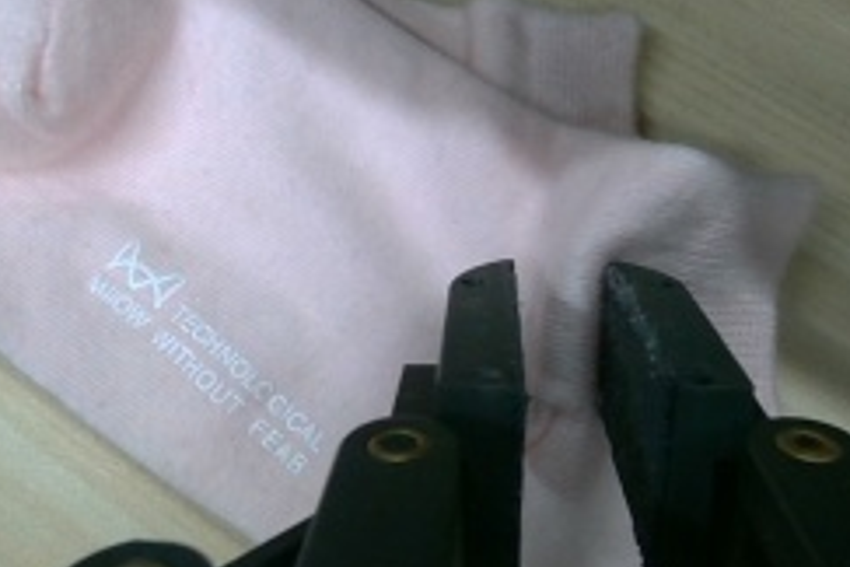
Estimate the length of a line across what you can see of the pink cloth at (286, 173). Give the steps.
Physical size ≈ 8.2 cm
Edges: (103, 431), (409, 1)
Apparent size = √((409 − 103)² + (431 − 1)²) = 528 px
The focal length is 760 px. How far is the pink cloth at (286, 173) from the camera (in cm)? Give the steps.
Distance from the camera = focal length × physical size ÷ apparent size = 760 × 8.2 ÷ 528 = 11.8 cm
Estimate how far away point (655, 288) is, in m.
0.09
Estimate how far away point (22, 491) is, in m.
0.13
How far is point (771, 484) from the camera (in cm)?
6.5
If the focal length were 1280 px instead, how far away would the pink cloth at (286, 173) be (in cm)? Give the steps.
Distance from the camera = focal length × physical size ÷ apparent size = 1280 × 8.2 ÷ 528 = 19.9 cm
